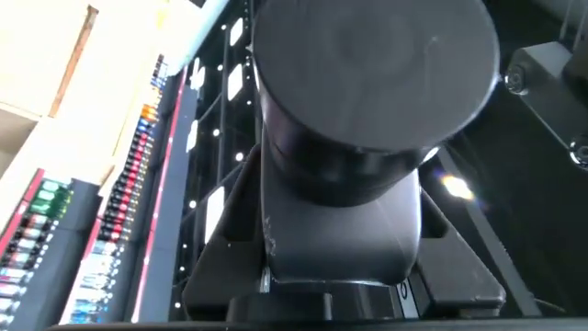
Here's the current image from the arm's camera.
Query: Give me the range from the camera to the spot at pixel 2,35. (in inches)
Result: About 22.1 in
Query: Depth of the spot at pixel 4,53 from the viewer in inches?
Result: About 23.1 in
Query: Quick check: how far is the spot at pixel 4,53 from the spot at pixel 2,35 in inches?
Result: About 1.6 in
